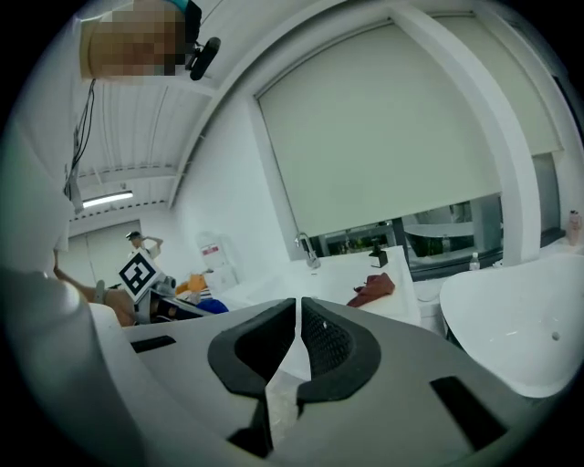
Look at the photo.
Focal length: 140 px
[request] Compute the depth of pixel (263, 222) in camera coordinates.
(a) 1.79 m
(b) 1.16 m
[reply] (b) 1.16 m
[request] distance from camera to pixel (172, 244)?
(a) 1.68 m
(b) 2.90 m
(c) 5.01 m
(d) 0.97 m
[reply] (b) 2.90 m
[request] Depth to pixel (252, 129), please.
(a) 1.46 m
(b) 1.03 m
[reply] (b) 1.03 m
[request] Please report the distance between the lens and pixel (201, 238).
(a) 1.01 m
(b) 0.69 m
(c) 0.47 m
(d) 1.48 m
[reply] (d) 1.48 m
